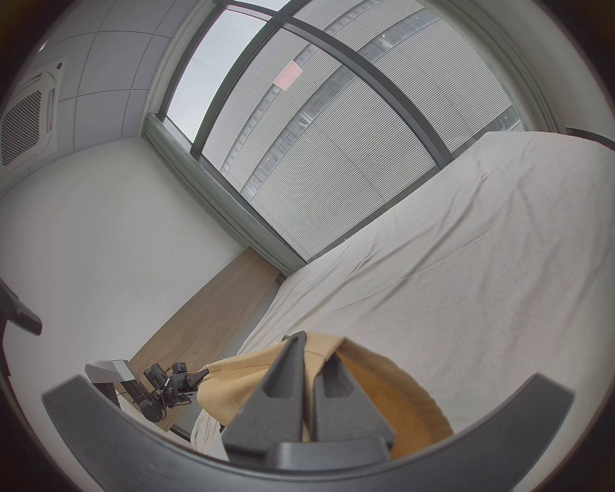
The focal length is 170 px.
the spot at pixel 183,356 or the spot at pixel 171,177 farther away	The spot at pixel 171,177
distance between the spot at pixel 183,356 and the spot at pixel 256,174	142.6 centimetres
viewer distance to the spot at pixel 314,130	102.4 centimetres
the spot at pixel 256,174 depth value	133.0 centimetres
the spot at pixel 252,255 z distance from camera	148.9 centimetres
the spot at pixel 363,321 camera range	45.1 centimetres
